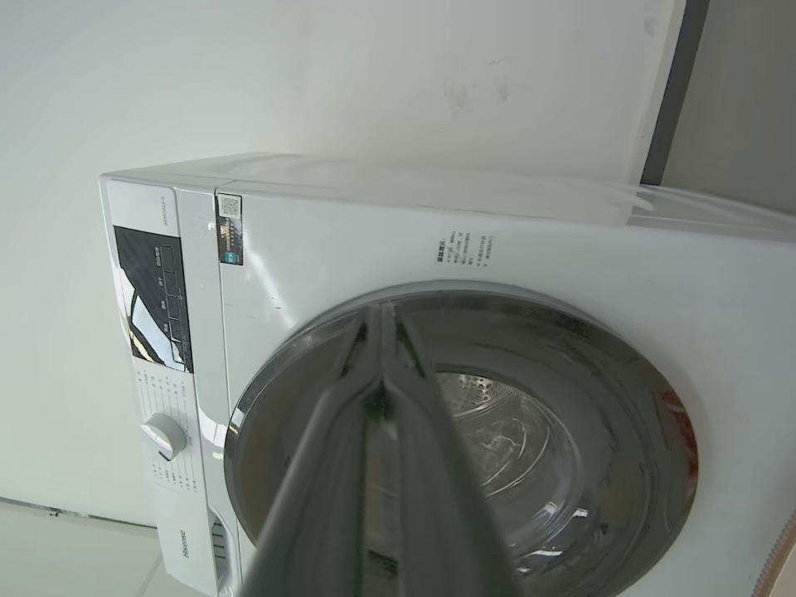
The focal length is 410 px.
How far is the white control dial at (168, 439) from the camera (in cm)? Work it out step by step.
True size ≈ 5.2 cm
Edge pixels: (148, 419), (180, 451)
Size in the image = √((180 − 148)² + (451 − 419)²) = 45 px
Depth = focal length × true size / size in the image = 410 × 5.2 / 45 = 47.4 cm
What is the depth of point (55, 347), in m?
1.150
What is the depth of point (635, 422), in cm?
37.9
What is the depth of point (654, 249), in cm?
35.2
